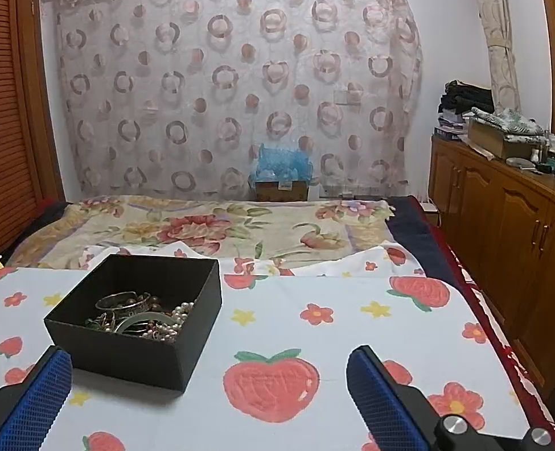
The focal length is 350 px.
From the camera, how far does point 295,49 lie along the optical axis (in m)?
1.93

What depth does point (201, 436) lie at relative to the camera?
0.22 metres

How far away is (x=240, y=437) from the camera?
21.9 centimetres

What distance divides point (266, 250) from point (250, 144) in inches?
46.44

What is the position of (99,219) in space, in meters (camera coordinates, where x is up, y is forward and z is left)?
(0.032, 1.271, 0.705)

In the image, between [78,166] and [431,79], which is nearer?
[431,79]

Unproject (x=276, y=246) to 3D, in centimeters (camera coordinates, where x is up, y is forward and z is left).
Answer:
(-7.0, 116.8, 0.2)

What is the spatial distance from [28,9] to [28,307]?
88.70 inches

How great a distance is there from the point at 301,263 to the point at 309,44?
4.910 feet

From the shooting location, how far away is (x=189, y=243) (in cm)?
117.9

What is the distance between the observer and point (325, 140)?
2.13 meters

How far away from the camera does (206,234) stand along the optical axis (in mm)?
1251

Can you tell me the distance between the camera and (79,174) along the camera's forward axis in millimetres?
2172

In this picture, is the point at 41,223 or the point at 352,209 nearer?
the point at 41,223

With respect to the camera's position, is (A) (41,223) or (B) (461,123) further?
(B) (461,123)

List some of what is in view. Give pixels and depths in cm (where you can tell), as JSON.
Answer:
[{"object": "jewelry", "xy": [140, 318], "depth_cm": 31.0}, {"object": "wooden cabinet", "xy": [553, 257]}]

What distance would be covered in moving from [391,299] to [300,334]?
12.2cm

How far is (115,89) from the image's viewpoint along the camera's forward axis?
1963 mm
